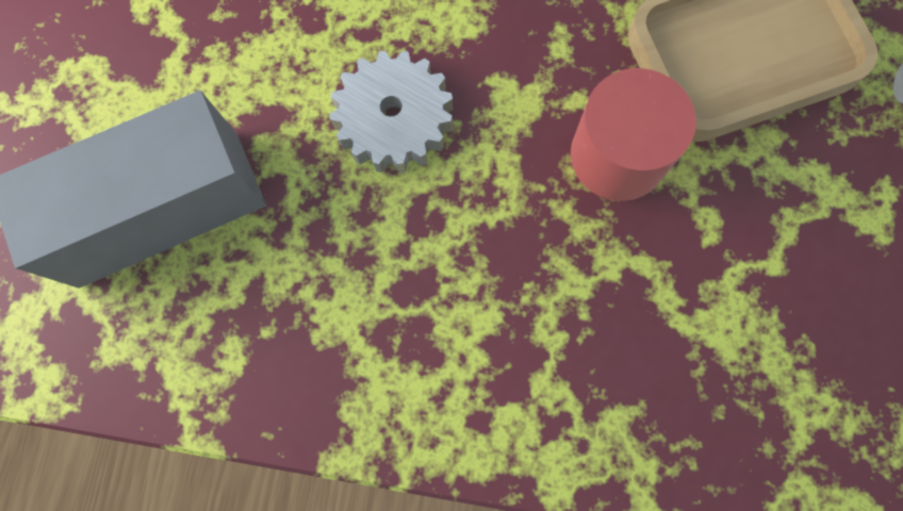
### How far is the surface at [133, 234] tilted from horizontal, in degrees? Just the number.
90

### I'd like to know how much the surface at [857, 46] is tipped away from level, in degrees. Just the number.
88

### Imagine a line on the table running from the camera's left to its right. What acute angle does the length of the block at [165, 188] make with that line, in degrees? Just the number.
25

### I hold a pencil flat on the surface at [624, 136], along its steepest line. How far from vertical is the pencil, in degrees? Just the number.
90

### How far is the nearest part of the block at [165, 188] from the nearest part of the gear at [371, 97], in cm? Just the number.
4

